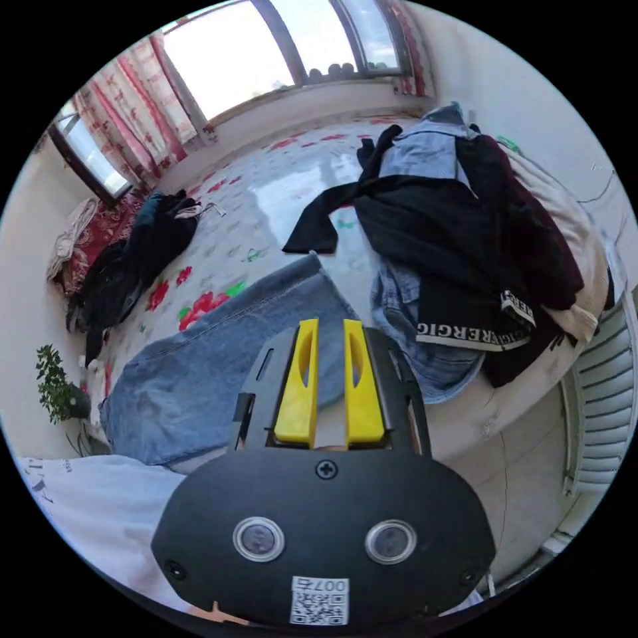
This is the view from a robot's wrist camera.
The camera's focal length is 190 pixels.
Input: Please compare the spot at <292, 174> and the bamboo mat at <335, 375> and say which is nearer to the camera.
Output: not in this picture
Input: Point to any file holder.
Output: no file holder in this image
